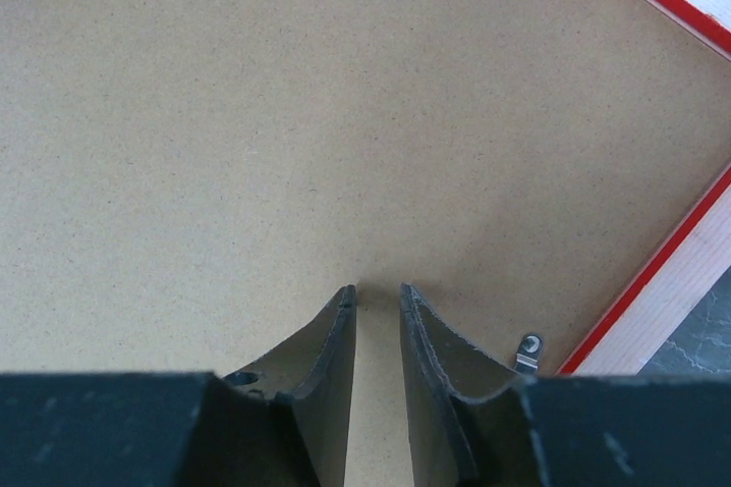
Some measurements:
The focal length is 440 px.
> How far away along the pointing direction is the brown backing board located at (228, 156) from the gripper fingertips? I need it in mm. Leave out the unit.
41
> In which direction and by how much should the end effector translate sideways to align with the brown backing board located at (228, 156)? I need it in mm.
left 53
